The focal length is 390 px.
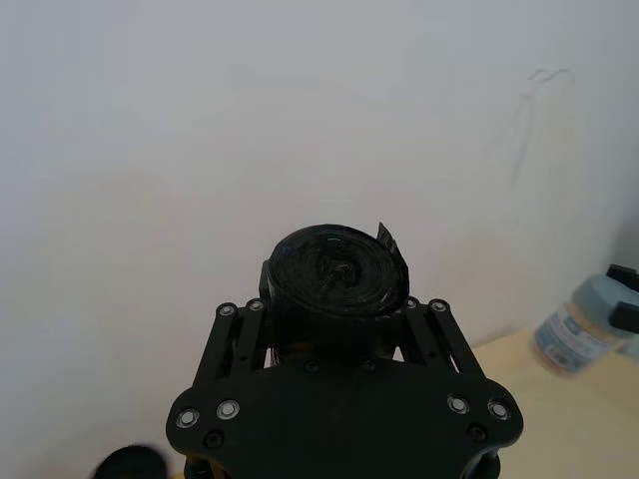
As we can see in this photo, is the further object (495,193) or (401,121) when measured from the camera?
(495,193)

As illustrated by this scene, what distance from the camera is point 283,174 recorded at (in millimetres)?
302

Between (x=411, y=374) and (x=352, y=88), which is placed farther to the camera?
(x=352, y=88)

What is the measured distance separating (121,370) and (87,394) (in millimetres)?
24

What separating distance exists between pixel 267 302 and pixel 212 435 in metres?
0.058

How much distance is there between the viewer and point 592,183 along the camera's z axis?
62.9 cm

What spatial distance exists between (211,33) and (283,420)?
0.736ft

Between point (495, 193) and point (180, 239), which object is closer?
point (180, 239)

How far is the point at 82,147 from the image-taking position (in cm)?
21.6

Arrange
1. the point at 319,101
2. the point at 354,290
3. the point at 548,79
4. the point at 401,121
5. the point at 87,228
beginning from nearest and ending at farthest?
the point at 354,290 < the point at 87,228 < the point at 319,101 < the point at 401,121 < the point at 548,79

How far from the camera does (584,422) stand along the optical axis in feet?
1.832

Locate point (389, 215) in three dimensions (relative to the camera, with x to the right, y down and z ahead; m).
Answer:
(0.071, -0.026, 0.390)

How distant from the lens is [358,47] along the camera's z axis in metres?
0.304

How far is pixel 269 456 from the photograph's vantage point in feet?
0.324

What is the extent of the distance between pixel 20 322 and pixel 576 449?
63.5 cm

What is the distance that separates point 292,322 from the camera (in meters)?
0.141

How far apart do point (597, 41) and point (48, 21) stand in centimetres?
57.5

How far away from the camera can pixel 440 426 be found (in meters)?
0.103

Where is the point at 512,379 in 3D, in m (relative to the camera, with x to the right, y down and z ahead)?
(0.308, 0.220, 0.619)

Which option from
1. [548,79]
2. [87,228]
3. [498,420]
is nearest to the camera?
[498,420]

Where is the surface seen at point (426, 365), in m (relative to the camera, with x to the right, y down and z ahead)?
(0.037, 0.042, 0.132)

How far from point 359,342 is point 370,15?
0.874 feet

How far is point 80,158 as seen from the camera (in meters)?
0.217
